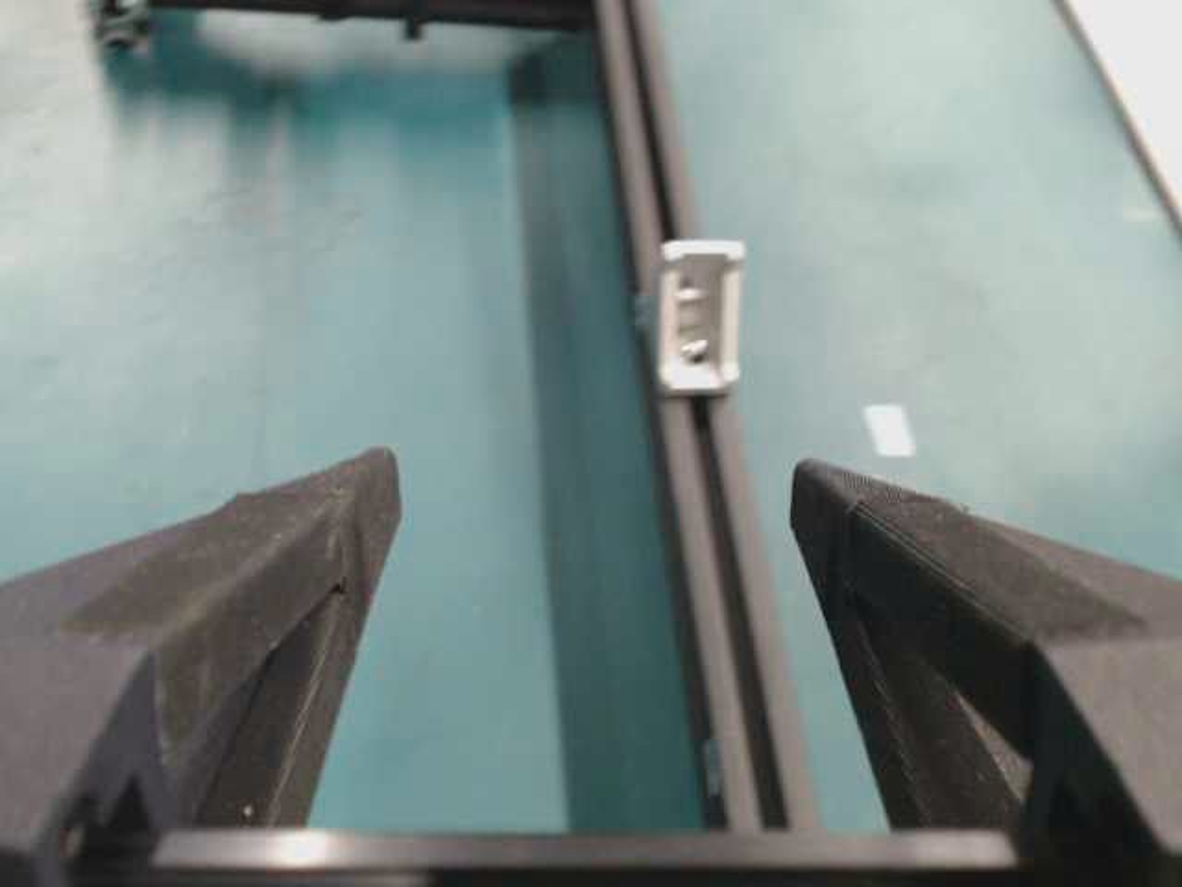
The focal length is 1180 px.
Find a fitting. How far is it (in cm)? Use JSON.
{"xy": [700, 315], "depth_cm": 30.8}
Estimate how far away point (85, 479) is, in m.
0.30
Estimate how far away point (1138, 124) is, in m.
0.45
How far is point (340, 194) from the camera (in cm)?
37.5
